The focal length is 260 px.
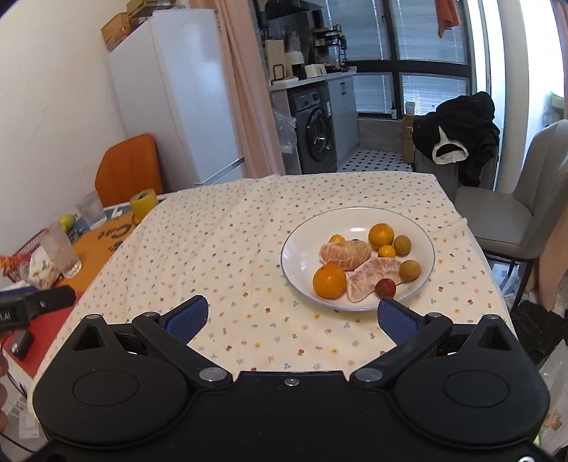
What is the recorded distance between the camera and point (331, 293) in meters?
0.31

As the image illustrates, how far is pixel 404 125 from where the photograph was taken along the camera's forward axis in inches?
87.28

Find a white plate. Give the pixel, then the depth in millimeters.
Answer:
(305, 249), 391 millimeters

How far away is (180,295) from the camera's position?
37.7 cm

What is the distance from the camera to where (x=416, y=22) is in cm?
174.8

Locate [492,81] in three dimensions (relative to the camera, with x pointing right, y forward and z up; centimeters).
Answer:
(133.3, 115.2, 102.5)

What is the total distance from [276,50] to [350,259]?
5.730 feet

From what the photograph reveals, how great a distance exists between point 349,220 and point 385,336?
20.4 cm

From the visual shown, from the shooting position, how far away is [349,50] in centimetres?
231.6

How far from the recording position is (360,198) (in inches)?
20.61

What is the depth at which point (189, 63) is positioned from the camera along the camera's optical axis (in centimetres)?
93.1

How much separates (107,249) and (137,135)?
2.838 ft

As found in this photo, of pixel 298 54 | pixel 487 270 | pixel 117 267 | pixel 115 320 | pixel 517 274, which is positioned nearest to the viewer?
pixel 487 270

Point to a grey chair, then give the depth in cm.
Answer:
[515, 220], 80.6 cm

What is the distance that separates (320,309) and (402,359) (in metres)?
0.26

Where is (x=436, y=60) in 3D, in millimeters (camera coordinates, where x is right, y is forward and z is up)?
(1408, 1899, 1714)

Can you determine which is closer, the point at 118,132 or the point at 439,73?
the point at 118,132

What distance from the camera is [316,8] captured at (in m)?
1.96

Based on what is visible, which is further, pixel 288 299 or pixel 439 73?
pixel 439 73
